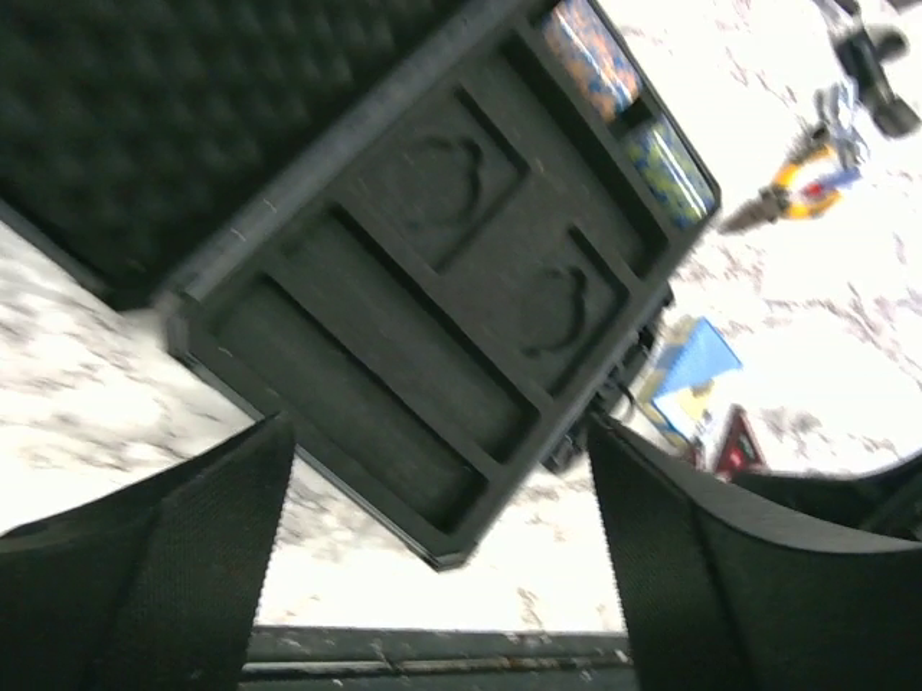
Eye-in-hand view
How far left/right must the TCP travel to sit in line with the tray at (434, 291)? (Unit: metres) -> 0.011 m to the left.
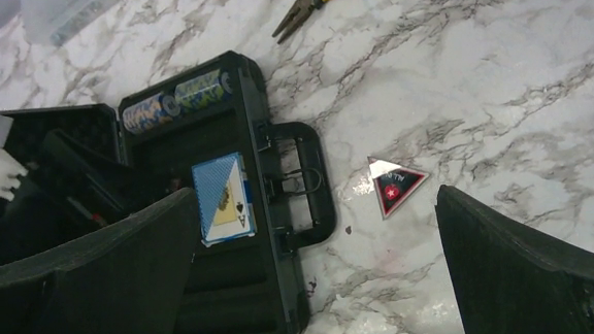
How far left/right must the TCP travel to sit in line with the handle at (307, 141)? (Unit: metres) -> 0.022 m to the left.
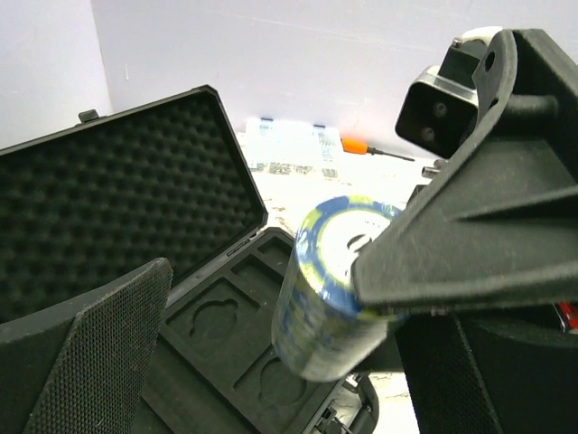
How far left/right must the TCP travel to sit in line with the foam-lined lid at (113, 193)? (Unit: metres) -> 0.192 m to the left.
